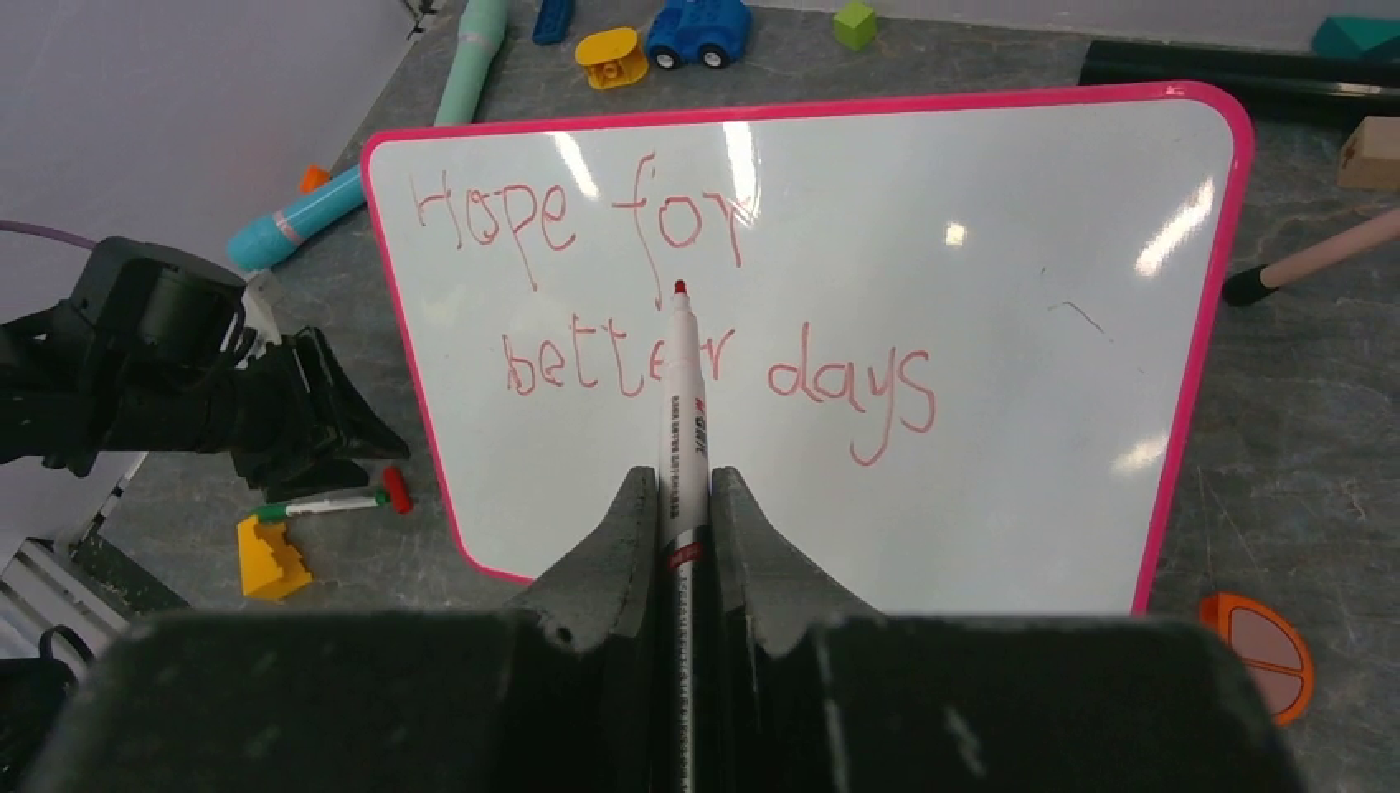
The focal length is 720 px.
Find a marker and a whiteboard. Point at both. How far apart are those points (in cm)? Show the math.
Marker: at (687, 546), depth ≈ 12.0 cm
Whiteboard: at (950, 255), depth ≈ 29.8 cm
Gap in the image plane ≈ 13.7 cm
Depth gap = 29.8 − 12.0 = 17.8 cm
Straight-line distance = √(gap in the image plane² + depth gap²) = √(13.7² + 17.8²) = 22.5 cm
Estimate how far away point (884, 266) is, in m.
0.311
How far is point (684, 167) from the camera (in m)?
0.329
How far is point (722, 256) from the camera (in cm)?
33.9
